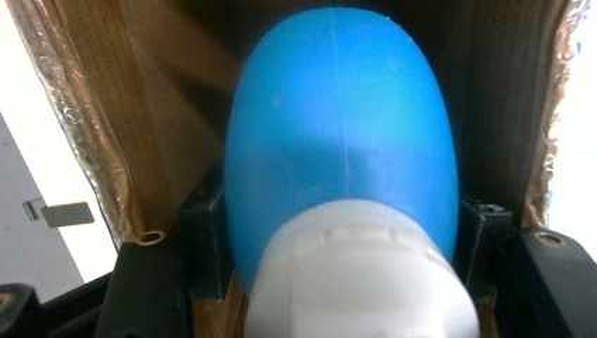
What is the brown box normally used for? Storing or shipping things.
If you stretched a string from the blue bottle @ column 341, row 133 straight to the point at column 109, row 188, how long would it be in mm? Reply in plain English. It comes to 52 mm.
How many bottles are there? There is one bottle.
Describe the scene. A blue plastic bottle with a white cap is held between two black gripper fingers. Behind it is the inside of a brown cardboard box, with shiny clear tape along its edges. White and grey surfaces are visible outside the box.
